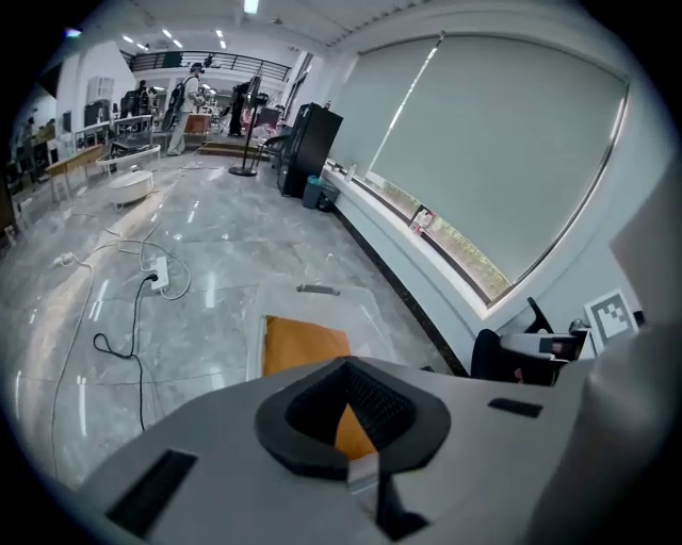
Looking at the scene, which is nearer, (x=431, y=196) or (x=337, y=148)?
(x=431, y=196)

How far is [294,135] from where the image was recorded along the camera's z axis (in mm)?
1351

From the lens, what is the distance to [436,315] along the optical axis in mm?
951

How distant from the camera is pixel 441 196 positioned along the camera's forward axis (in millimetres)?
999

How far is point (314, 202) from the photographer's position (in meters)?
1.691

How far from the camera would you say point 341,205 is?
1.700 meters

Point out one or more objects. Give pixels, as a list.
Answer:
- long window (501, 160)

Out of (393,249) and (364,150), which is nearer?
(393,249)

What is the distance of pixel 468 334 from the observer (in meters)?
0.779

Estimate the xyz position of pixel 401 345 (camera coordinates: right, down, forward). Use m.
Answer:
(0.341, 0.415, 0.869)

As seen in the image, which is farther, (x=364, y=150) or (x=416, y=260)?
(x=364, y=150)

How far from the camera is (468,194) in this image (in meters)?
0.842

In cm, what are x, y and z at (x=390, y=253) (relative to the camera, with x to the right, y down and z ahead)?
(37.3, -16.4, 122.6)

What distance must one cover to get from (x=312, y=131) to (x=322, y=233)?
1.074 m

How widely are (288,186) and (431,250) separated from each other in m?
1.576

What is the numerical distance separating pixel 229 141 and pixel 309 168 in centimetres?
234.2

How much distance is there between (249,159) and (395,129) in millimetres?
2503

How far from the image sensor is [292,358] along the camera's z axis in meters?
0.460
